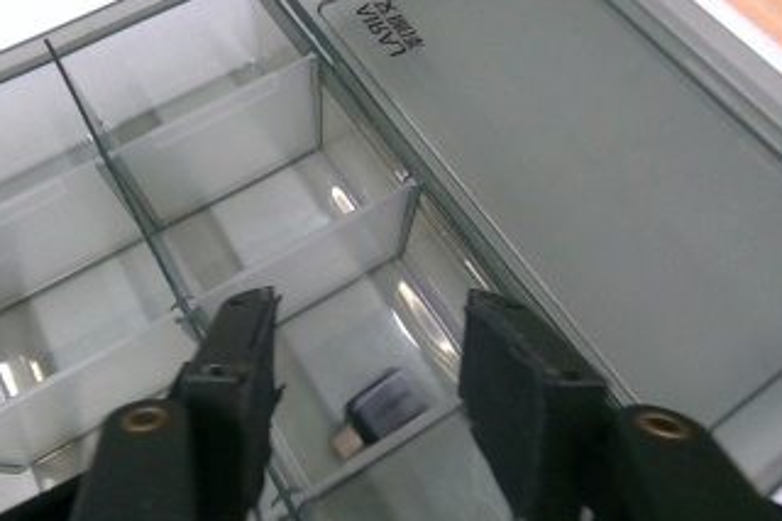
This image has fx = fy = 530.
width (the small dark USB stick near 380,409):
14 mm.
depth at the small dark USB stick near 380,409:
149 mm.
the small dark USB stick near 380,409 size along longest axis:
28 mm.
